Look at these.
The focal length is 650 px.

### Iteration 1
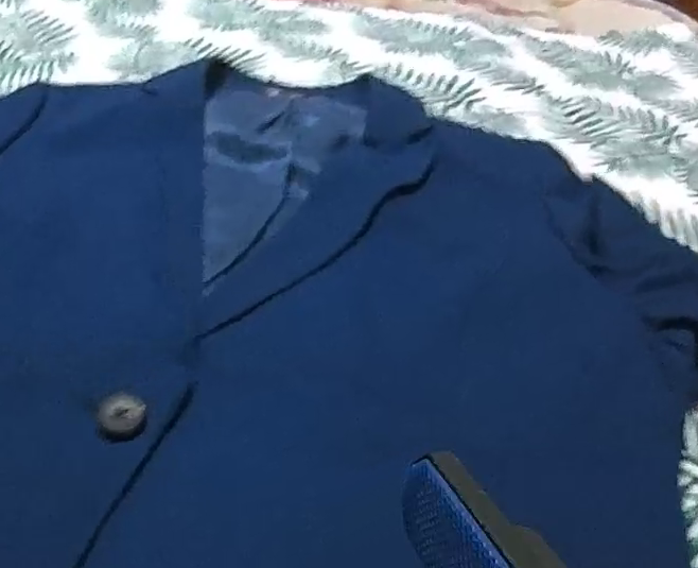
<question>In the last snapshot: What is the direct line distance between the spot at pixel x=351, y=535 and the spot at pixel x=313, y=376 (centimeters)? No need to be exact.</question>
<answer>8 centimeters</answer>

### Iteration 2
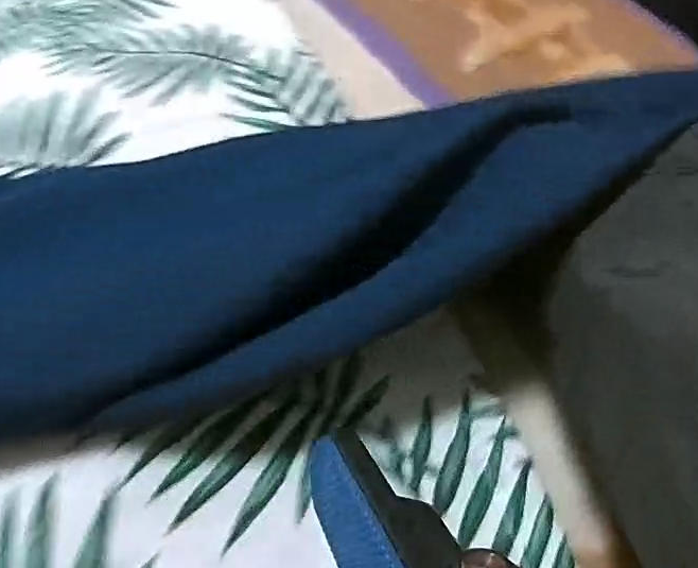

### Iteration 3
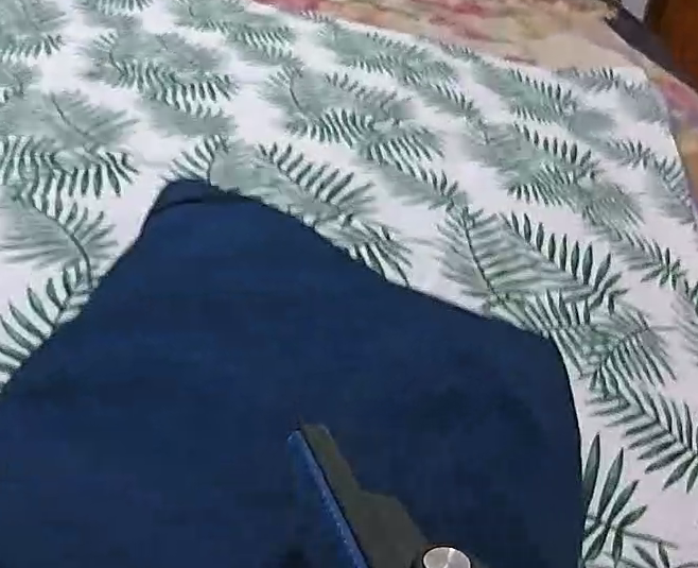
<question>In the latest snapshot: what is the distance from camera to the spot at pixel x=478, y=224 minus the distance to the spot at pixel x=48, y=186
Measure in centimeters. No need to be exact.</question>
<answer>8 centimeters</answer>

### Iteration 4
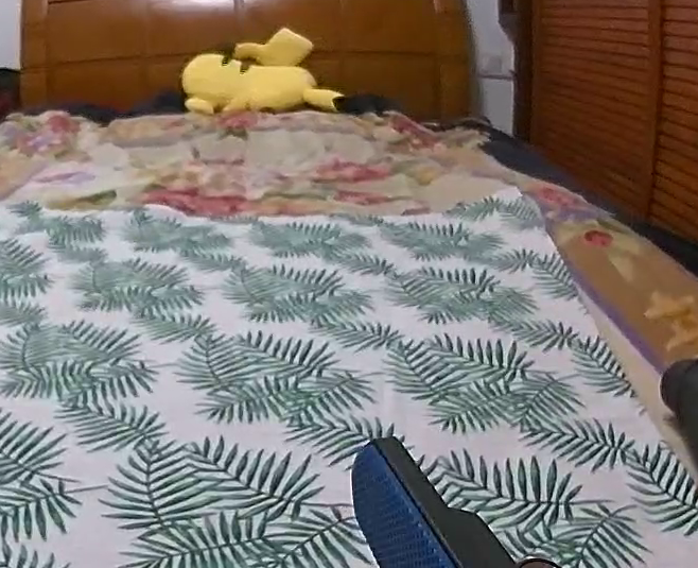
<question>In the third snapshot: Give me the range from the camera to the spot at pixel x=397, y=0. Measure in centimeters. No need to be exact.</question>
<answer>108 centimeters</answer>
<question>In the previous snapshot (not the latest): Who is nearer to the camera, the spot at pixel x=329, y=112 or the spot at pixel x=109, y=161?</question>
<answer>The spot at pixel x=109, y=161</answer>
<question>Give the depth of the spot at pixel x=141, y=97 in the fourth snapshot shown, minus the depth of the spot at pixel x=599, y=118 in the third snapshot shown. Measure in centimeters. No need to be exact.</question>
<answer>117 centimeters</answer>
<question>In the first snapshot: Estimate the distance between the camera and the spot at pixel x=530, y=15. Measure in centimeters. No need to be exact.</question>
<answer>89 centimeters</answer>
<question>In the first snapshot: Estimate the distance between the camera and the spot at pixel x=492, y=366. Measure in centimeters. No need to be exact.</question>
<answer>27 centimeters</answer>
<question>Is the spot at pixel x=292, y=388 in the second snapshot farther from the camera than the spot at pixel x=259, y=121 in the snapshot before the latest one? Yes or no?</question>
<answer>No</answer>
